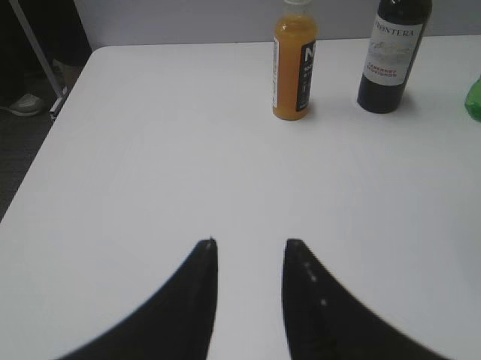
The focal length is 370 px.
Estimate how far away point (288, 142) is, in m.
0.476
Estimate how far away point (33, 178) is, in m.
0.430
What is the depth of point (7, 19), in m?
1.670
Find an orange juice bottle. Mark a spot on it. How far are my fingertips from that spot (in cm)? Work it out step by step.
Where the fingertips would meet: pixel (249, 269), depth ≈ 12.0 cm
Orange juice bottle: pixel (294, 60), depth ≈ 44.4 cm
Forward = object depth - fingertip depth = 44.4 - 12.0 = 32.4 cm
Right of the fingertips ≈ 6.0 cm
Down from the fingertips ≈ -16.4 cm
Straight-line distance = √(forward² + right² + down²) = √(32.4² + 6.0² + (-16.4)²) = 36.8 cm
